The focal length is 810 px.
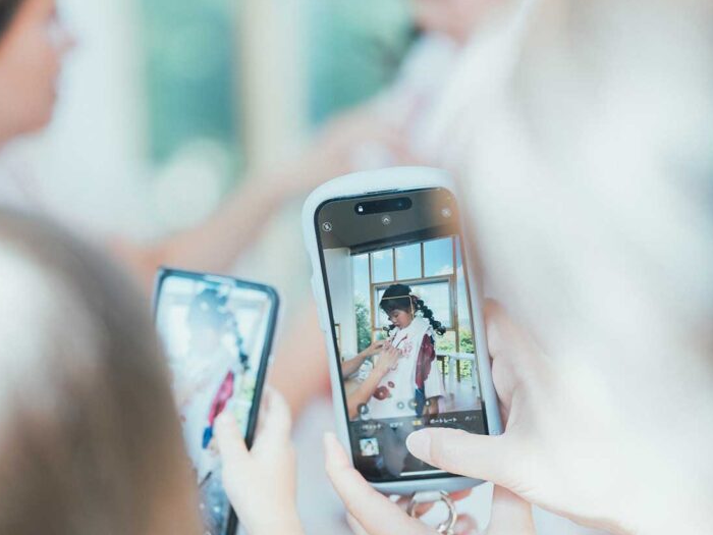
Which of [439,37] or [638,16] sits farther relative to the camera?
[439,37]

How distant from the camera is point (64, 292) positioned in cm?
32

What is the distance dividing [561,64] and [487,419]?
20 cm

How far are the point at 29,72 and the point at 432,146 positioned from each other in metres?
0.29

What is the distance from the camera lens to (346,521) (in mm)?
540

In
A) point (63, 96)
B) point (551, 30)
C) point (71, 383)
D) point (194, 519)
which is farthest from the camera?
point (63, 96)

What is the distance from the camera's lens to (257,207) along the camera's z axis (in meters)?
0.57

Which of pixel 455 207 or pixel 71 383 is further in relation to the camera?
pixel 455 207

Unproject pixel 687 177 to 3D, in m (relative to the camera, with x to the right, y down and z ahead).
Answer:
(0.15, -0.04, 0.38)

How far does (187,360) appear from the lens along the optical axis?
1.67 feet

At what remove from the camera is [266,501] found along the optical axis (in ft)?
1.62

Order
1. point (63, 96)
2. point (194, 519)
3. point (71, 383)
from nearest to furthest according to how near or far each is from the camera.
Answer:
point (71, 383) → point (194, 519) → point (63, 96)

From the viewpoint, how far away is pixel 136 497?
1.11ft

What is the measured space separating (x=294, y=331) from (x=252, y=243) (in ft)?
0.23

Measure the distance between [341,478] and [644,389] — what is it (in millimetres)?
172

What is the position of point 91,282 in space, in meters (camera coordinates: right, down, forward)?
(-0.11, 0.01, 0.34)

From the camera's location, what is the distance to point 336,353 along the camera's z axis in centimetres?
46

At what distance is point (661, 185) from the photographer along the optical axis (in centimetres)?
39

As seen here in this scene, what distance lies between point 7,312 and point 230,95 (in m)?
0.29

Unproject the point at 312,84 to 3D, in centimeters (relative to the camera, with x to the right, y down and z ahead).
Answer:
(-3, -12, 55)

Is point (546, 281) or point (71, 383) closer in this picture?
point (71, 383)

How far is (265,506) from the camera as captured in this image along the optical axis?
19.3 inches

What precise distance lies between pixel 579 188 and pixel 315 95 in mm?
211
